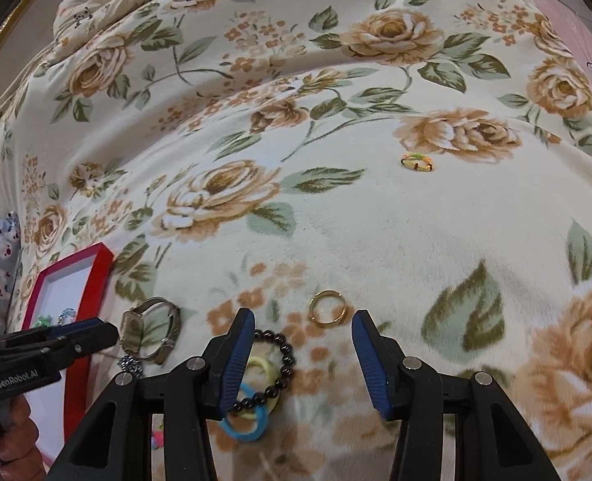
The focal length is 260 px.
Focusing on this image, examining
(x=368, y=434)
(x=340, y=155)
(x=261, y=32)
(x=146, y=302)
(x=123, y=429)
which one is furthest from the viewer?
(x=261, y=32)

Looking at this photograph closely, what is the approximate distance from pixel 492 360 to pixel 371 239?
0.372 ft

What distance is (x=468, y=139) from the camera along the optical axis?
206 millimetres

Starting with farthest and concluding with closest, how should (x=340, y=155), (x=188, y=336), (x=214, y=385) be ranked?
(x=340, y=155)
(x=188, y=336)
(x=214, y=385)

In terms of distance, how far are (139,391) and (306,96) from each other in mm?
392

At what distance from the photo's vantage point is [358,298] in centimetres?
14.9

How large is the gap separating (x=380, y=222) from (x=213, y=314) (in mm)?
139

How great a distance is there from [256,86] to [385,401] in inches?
18.64

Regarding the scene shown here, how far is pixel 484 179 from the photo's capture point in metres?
0.17

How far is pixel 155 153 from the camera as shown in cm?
39.4

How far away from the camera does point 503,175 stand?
0.17 meters

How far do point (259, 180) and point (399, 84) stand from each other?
0.27 meters

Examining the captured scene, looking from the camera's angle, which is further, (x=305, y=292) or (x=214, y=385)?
(x=305, y=292)

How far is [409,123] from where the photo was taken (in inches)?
9.78

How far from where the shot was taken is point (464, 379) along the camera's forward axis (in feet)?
0.21

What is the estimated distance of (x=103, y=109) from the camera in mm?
355

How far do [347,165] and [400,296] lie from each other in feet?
0.45

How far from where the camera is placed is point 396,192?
190 millimetres

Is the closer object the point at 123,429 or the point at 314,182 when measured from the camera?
the point at 123,429

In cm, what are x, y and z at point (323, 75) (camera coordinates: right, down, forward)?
(4.4, -27.6, 36.1)

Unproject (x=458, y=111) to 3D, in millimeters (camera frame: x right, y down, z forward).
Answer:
(206, -168, 246)

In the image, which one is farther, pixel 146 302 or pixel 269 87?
pixel 269 87

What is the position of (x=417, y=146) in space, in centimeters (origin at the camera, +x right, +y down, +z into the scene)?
(11.9, -9.4, 21.9)
